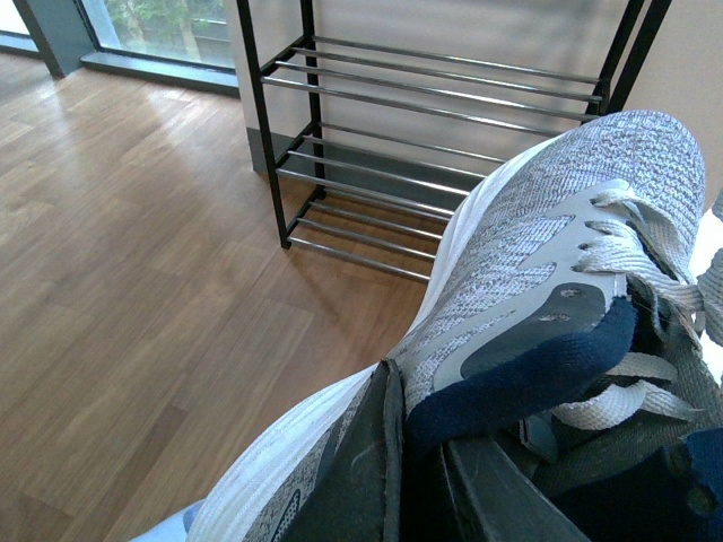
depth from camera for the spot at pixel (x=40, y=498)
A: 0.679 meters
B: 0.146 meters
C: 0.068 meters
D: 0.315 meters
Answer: A
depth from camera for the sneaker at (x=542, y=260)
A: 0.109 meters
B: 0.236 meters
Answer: A
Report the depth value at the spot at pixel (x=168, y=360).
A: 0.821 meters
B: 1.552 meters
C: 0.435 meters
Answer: A
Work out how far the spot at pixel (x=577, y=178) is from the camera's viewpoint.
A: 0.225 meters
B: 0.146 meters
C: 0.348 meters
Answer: B
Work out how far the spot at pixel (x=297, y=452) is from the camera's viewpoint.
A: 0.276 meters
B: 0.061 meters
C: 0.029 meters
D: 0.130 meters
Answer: D
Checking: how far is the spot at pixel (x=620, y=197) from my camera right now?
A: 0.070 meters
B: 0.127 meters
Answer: B
